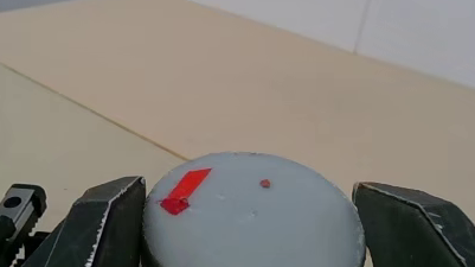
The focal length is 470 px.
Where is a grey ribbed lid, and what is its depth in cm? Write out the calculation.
Location: (258, 256)
Endpoints: (146, 243), (364, 248)
Apparent size = √((364 - 146)² + (248 - 243)²) = 218 px
Actual size ≈ 4.1 cm
Distance = focal length × actual size / apparent size = 470 × 4.1 / 218 = 8.8 cm
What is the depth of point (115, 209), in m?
0.079
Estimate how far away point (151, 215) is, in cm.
9.2
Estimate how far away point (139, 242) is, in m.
0.090
